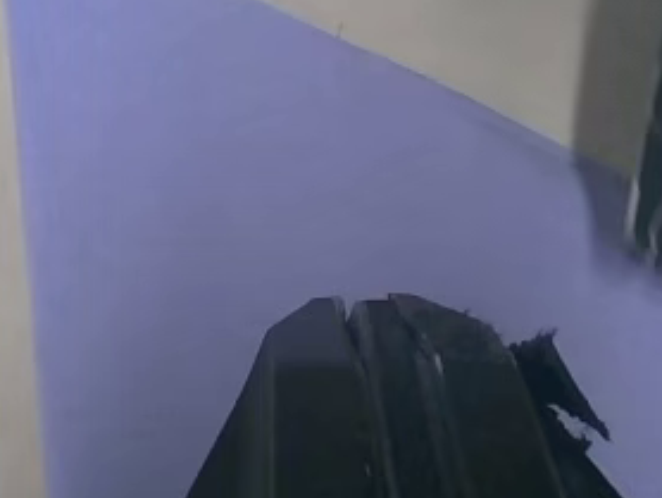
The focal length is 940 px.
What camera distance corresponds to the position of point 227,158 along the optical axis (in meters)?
0.105

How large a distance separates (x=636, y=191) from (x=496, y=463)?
0.040 m

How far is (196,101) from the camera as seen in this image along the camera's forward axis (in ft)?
0.358

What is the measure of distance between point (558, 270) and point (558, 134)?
19mm

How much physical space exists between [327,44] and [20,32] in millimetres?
41

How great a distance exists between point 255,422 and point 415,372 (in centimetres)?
1.3

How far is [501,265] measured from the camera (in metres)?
0.100

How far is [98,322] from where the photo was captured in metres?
0.097

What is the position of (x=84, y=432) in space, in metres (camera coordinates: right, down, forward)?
(-0.025, 0.018, 0.093)

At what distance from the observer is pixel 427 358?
0.073 m

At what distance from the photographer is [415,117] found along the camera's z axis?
0.112 meters

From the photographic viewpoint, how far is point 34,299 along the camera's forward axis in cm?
10.2

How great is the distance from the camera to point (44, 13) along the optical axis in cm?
12.3

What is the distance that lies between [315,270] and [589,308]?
2.9 cm

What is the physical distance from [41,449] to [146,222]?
1.02 inches

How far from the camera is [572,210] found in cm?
10.5

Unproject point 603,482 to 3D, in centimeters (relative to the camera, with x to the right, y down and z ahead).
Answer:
(2.0, 1.7, 6.8)

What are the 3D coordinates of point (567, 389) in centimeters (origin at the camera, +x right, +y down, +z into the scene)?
(2.4, 1.4, 9.5)
